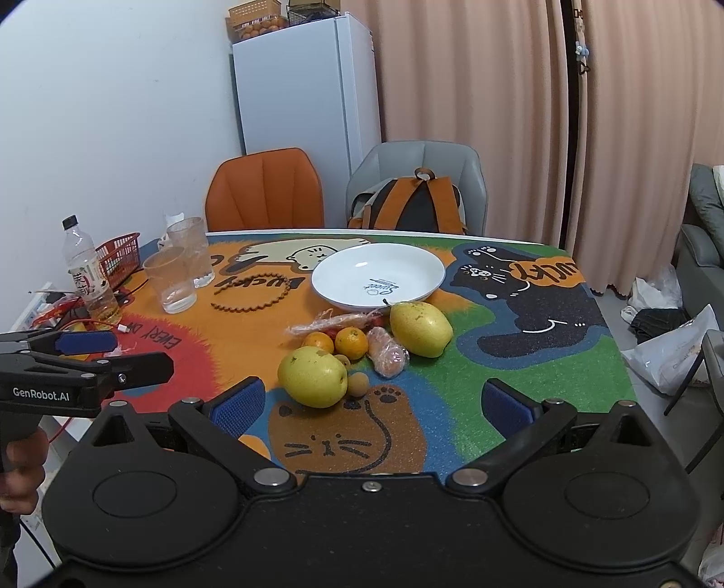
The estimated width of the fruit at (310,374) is 7cm.
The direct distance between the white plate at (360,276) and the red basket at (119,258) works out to 61cm.
